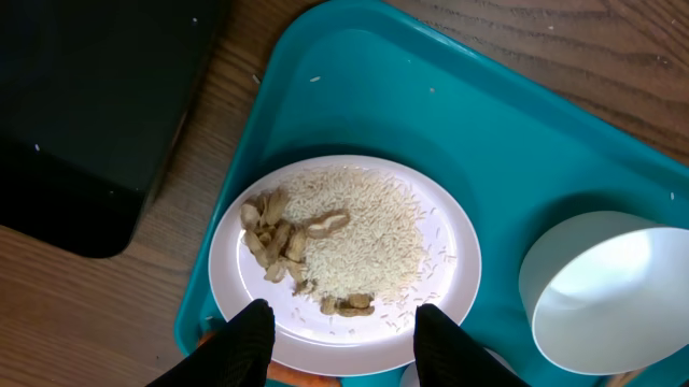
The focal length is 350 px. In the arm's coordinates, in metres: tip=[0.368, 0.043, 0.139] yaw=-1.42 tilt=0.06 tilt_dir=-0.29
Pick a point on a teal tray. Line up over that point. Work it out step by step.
Teal tray: pixel (412, 102)
Spot straight below the gripper: (339, 165)
Offset right in the image ~ 0.044 m
Offset up in the image ~ 0.037 m
Image right, in the arm's axes = (cos(yaw), sin(yaw)) = (cos(-1.42), sin(-1.42)) = (0.150, -0.989)
Image up, in the arm's axes = (-sin(yaw), cos(yaw)) = (0.989, 0.150)
Move = offset right * image right + offset up * image up = 0.044 * (0.150, -0.989) + 0.037 * (0.989, 0.150) = (0.043, -0.038) m
New position = tip + move = (0.368, 0.043) + (0.043, -0.038) = (0.411, 0.005) m
Length of the move = sqrt(0.043**2 + (-0.038)**2) = 0.057 m
Lined up before moving (within 0.02 m)? 0.057 >= 0.02, so no
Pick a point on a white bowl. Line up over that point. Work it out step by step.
White bowl: pixel (604, 275)
Spot straight below the gripper: (339, 165)
Offset right in the image ~ 0.202 m
Offset up in the image ~ -0.089 m
Image right, in the arm's axes = (cos(yaw), sin(yaw)) = (cos(-1.42), sin(-1.42)) = (0.150, -0.989)
Image up, in the arm's axes = (-sin(yaw), cos(yaw)) = (0.989, 0.150)
Move = offset right * image right + offset up * image up = 0.202 * (0.150, -0.989) + (-0.089) * (0.989, 0.150) = (-0.058, -0.213) m
New position = tip + move = (0.368, 0.043) + (-0.058, -0.213) = (0.310, -0.170) m
Length of the move = sqrt((-0.058)**2 + (-0.213)**2) = 0.221 m
Lined up before moving (within 0.02 m)? 0.221 >= 0.02, so no
